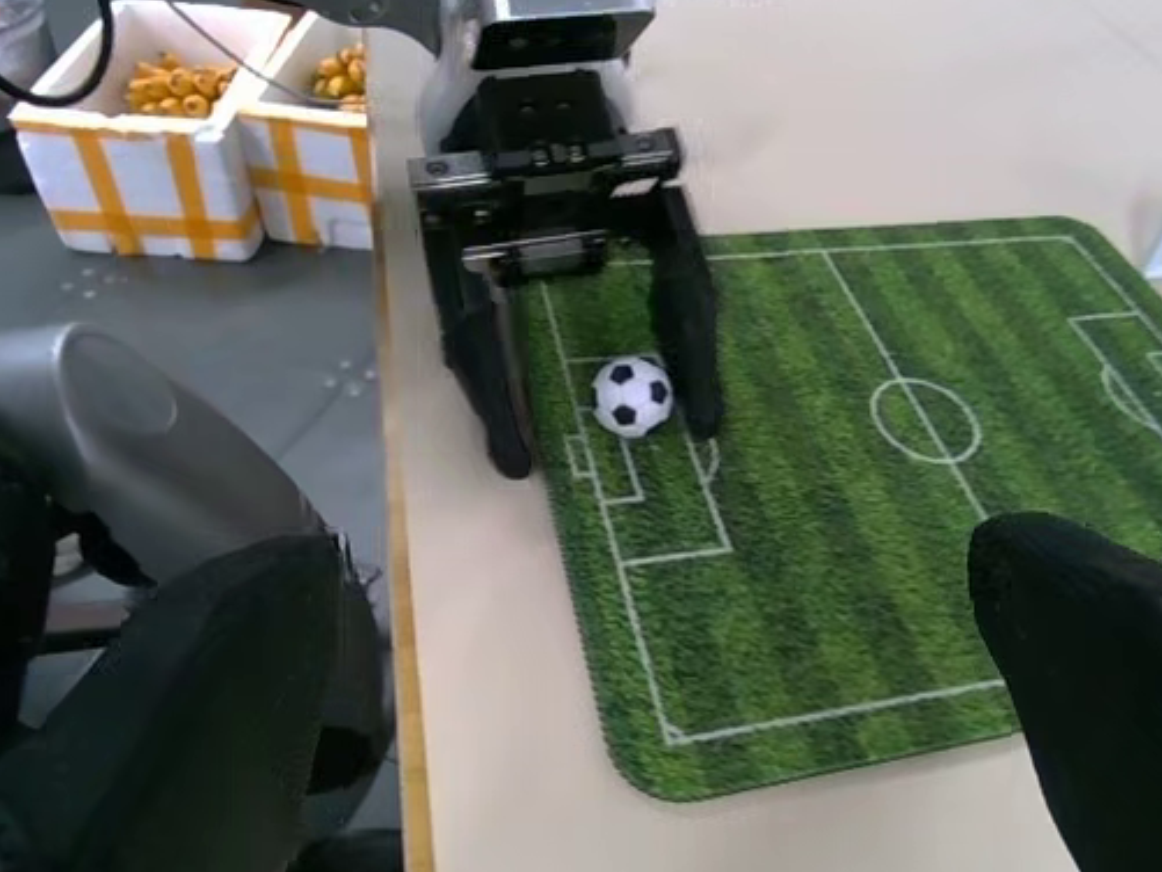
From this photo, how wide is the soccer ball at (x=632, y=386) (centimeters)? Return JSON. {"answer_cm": 2.2}
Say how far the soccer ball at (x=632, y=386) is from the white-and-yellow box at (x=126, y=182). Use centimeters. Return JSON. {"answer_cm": 155.6}
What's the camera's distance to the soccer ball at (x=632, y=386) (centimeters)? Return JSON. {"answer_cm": 26.0}
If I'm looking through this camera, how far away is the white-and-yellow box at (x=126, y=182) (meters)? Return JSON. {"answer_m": 1.495}
